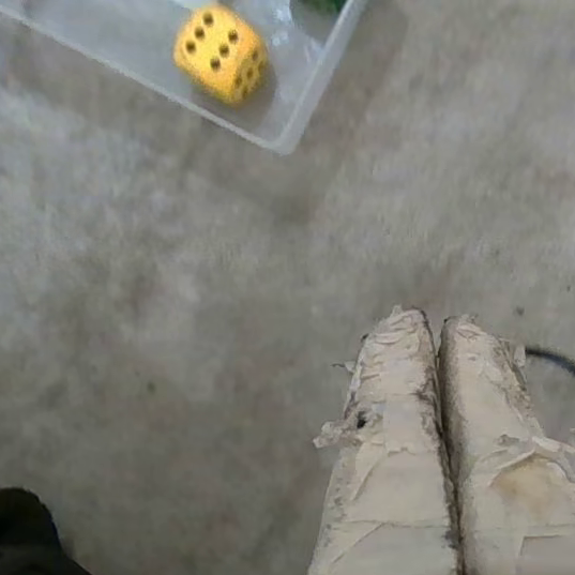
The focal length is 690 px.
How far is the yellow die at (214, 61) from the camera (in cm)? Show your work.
Actual size ≈ 5.7 cm
Edge pixels: (192, 82), (252, 26)
Size in pixels = √((252 − 192)² + (82 − 26)²) = 82 px
Depth = focal length × actual size / size in pixels = 690 × 5.7 / 82 = 48.0 cm
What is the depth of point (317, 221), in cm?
54.4
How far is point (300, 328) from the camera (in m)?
0.552
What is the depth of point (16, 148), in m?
0.550
